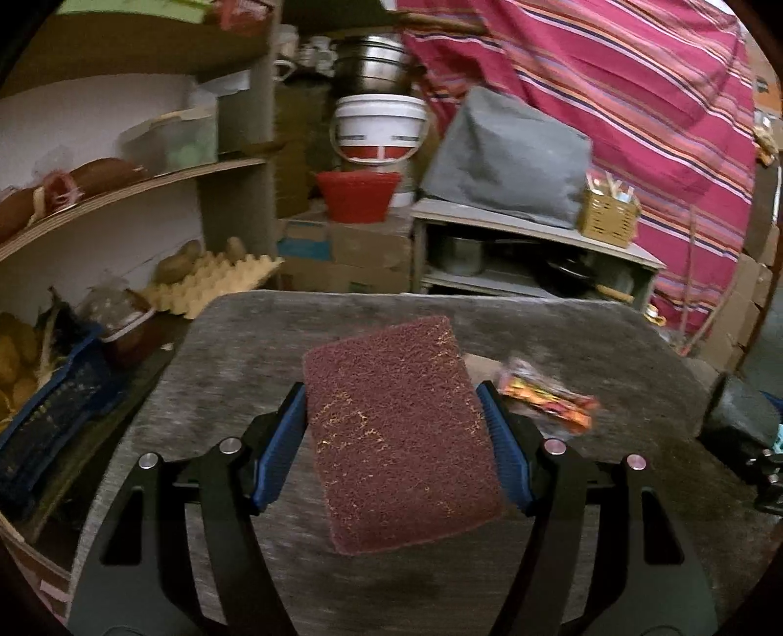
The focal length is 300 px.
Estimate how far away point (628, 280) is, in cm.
69.9
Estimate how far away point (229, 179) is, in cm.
63.6
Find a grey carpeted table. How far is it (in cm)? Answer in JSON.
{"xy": [274, 343], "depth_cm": 32.4}
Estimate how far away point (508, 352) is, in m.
0.331
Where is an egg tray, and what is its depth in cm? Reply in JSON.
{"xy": [211, 289], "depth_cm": 56.7}
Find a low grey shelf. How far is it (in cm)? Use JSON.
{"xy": [529, 230], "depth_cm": 68.2}
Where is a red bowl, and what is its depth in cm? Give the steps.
Position in the image: (357, 196)
Edges: (322, 196), (392, 196)
Size in pixels = 392 - 322 = 70 px
Actual size: about 17.6 cm
Depth = focal length * actual size / size in pixels = 300 * 17.6 / 70 = 75.4 cm
